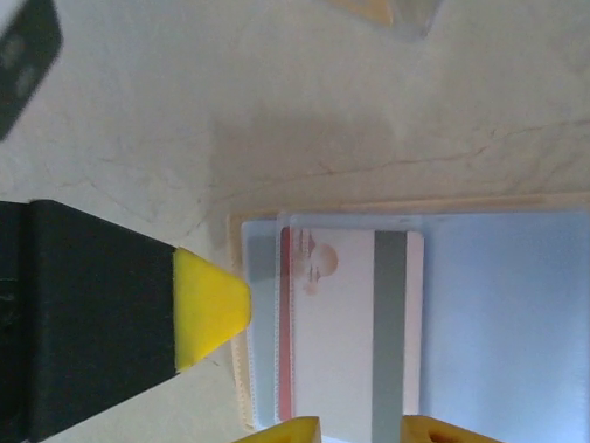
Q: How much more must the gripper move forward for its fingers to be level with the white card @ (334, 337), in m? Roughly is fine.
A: 0.08
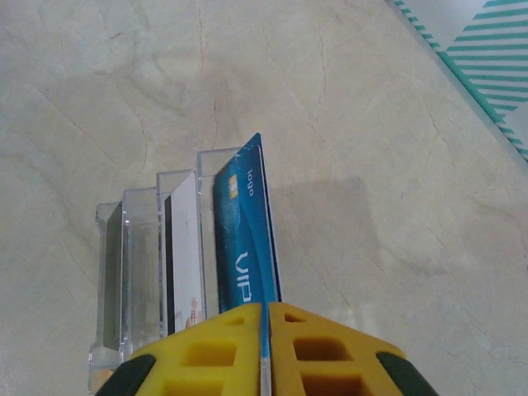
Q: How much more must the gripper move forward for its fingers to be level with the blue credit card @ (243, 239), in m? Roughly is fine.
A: 0.05
